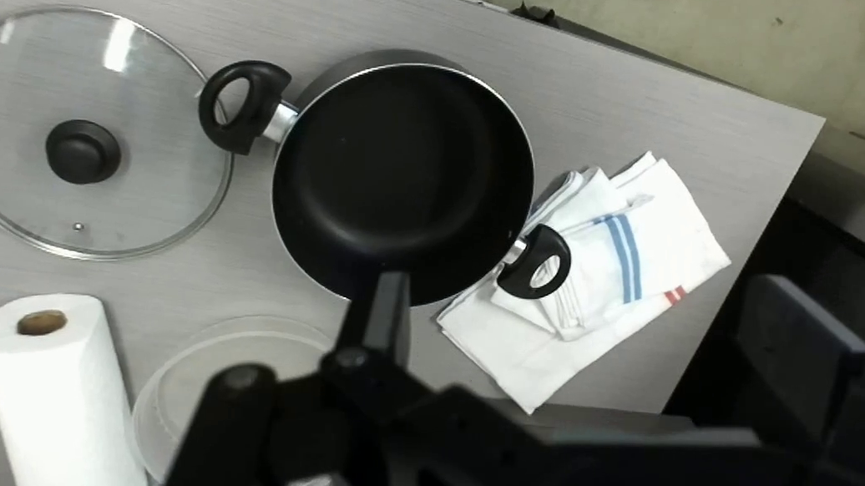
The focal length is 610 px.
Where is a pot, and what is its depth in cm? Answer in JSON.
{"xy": [404, 164], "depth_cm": 63.7}
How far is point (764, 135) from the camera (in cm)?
72.8
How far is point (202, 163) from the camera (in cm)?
60.9
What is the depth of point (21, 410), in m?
0.56
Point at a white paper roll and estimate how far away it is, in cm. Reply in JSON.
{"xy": [52, 373], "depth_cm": 56.2}
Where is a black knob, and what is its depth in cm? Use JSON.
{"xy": [81, 144], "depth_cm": 53.1}
